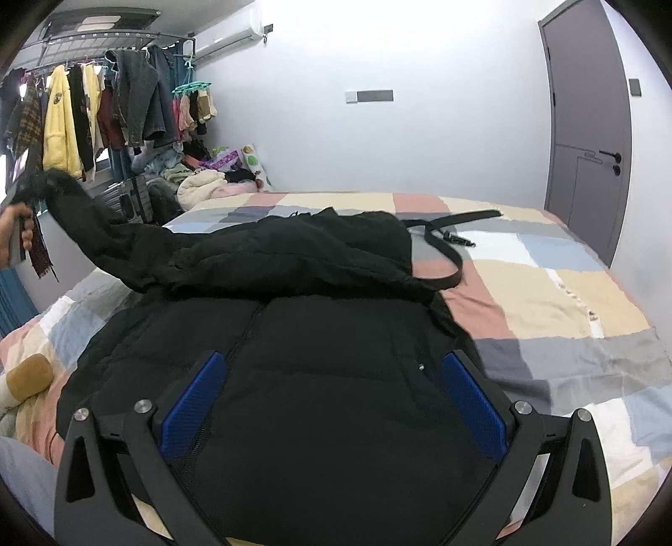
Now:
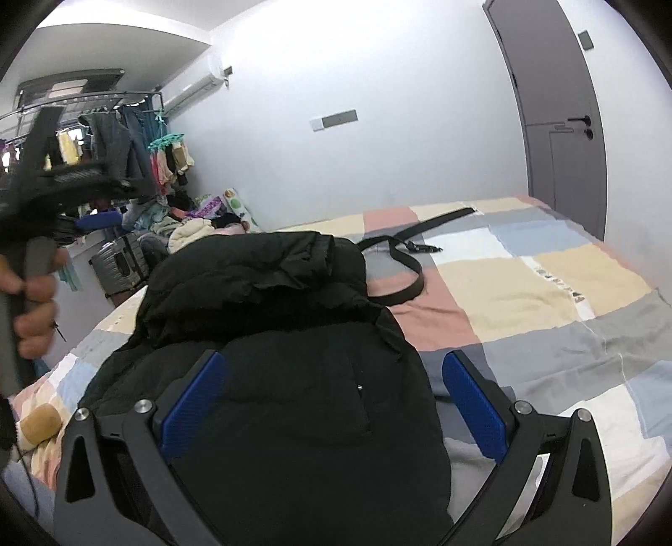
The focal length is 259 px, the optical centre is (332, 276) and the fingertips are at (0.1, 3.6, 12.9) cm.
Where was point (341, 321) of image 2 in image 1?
[391, 297]
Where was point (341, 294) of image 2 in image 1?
[392, 273]
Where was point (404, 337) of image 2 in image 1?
[455, 322]
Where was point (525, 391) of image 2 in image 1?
[556, 386]
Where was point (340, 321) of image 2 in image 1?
[390, 297]
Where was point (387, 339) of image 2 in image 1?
[442, 322]
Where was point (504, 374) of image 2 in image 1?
[538, 369]
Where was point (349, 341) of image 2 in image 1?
[402, 318]
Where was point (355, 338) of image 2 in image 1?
[410, 317]
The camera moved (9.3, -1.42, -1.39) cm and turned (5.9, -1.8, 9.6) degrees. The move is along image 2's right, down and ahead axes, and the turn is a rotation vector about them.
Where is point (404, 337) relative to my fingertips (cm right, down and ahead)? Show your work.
Same point in image 1: (455, 322)
Lens distortion: too large to triangulate
Estimated depth ≈ 31.9 cm
Right of the camera ≈ 9.2 cm
Down from the camera ≈ 7.8 cm
From the fingertips = (right, down, depth) - fingertips = (9.2, 7.8, 31.9) - (0.1, 3.6, 12.9) = (9.1, 4.2, 19.0) cm
Would the fingertips close on that exact spot? no
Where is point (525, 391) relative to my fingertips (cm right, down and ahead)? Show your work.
Same point in image 1: (556, 386)
Lens distortion: too large to triangulate
Estimated depth ≈ 19.7 cm
Right of the camera ≈ 20.4 cm
Down from the camera ≈ 12.2 cm
From the fingertips = (right, down, depth) - fingertips = (20.4, 12.2, 19.7) - (0.1, 3.6, 12.9) = (20.3, 8.6, 6.8) cm
Would the fingertips close on that exact spot? no
